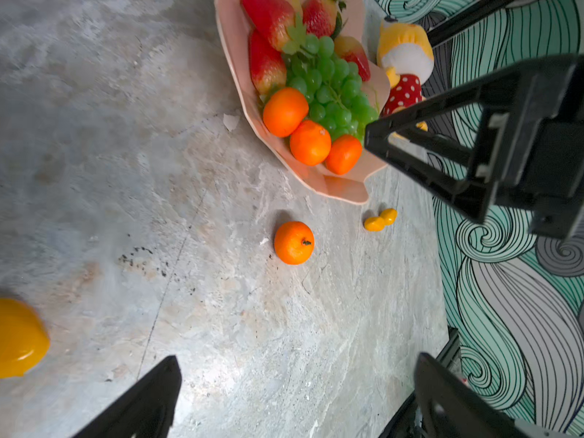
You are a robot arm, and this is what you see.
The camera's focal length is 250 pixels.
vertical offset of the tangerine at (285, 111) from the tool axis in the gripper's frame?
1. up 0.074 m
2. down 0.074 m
1
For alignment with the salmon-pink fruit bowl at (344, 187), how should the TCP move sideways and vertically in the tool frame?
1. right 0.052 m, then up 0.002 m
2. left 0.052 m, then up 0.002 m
1
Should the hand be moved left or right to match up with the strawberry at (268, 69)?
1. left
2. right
1
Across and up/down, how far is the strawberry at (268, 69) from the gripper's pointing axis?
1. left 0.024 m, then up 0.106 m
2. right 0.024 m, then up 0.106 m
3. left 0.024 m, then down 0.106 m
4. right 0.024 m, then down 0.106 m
1
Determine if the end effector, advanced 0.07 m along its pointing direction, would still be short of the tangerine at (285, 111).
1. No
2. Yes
2
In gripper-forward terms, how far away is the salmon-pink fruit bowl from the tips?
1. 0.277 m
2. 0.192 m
2
